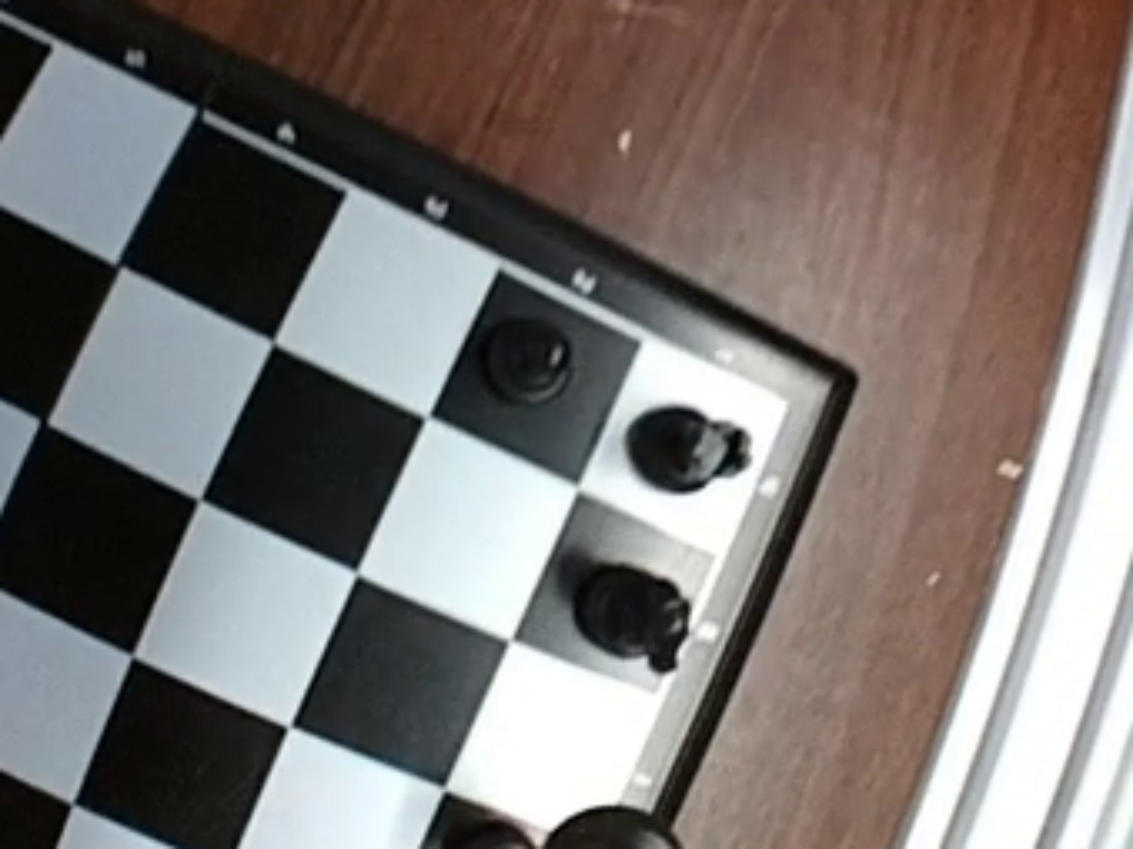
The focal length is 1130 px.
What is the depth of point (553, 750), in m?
0.206
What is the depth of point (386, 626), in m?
0.199
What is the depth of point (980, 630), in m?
0.252
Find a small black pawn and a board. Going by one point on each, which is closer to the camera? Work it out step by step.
Small black pawn: at (686, 449), depth ≈ 21.1 cm
Board: at (55, 549), depth ≈ 18.4 cm
Compare the depths: 18.4 < 21.1
Closer to the camera: board
